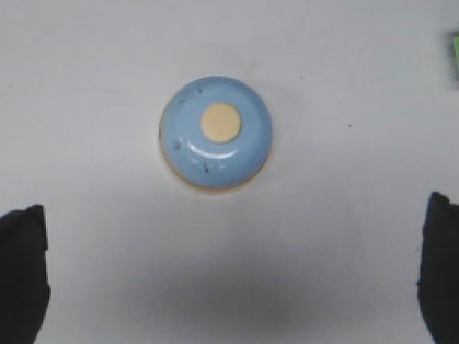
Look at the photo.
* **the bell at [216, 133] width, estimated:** 0.059m.
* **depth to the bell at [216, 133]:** 0.266m.
